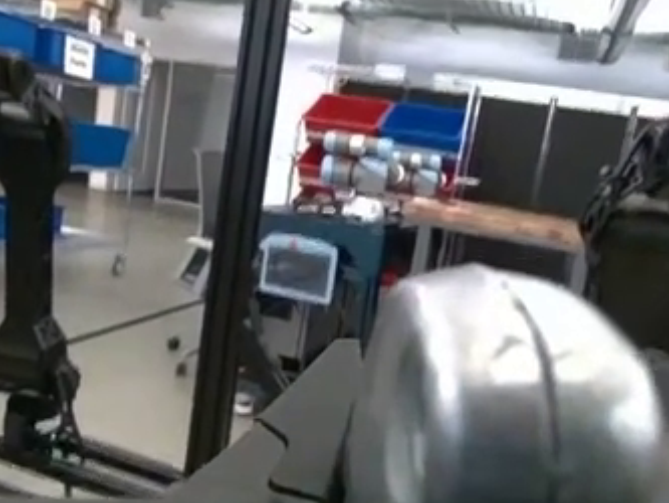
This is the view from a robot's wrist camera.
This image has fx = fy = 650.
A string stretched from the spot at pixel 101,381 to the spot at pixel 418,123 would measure 232 cm.
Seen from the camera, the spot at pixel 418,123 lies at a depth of 395 cm.
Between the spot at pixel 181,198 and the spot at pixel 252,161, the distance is 475 cm.
